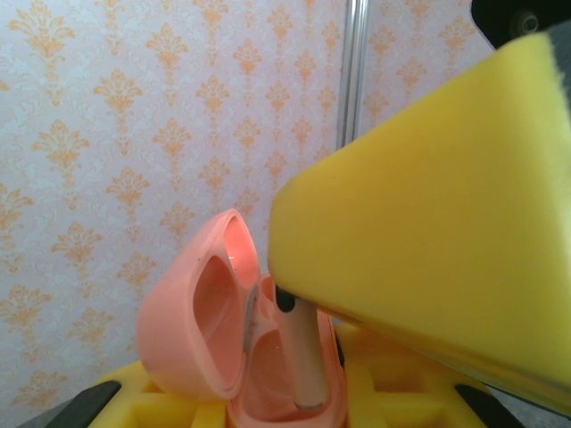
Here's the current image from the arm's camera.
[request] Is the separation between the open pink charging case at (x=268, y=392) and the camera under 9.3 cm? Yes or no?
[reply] Yes.
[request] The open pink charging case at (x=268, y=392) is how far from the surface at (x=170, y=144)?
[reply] Approximately 48.9 cm.
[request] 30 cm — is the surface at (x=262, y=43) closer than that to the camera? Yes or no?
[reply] No.
